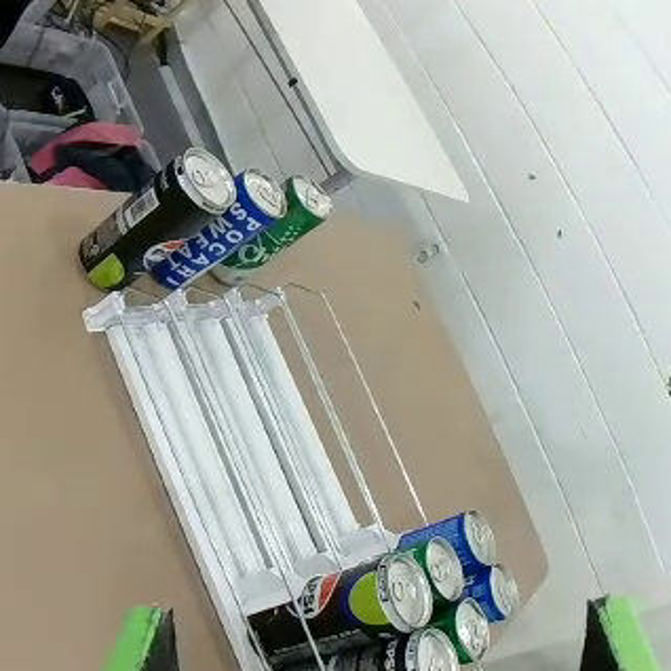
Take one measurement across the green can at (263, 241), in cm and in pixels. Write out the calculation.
Real size: about 13.4 cm
Opposite edges: (224, 282), (319, 186)
Apparent size = sqrt((319 - 224)^2 + (282 - 186)^2) = 135 px
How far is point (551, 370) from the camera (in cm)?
194.0
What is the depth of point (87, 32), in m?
2.163
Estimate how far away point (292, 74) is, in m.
1.175
